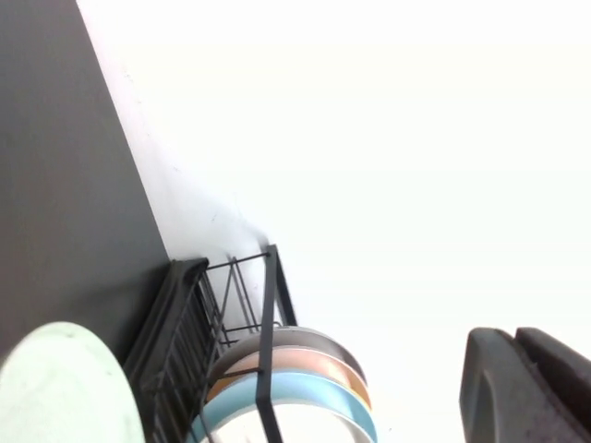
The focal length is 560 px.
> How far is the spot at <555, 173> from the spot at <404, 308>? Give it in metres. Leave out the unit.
0.252
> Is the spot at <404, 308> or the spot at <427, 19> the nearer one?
spot at <427, 19>
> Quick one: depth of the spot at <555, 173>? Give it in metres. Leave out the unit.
0.680
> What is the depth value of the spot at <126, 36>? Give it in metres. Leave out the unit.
0.606
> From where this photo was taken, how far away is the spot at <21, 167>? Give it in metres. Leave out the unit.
0.397
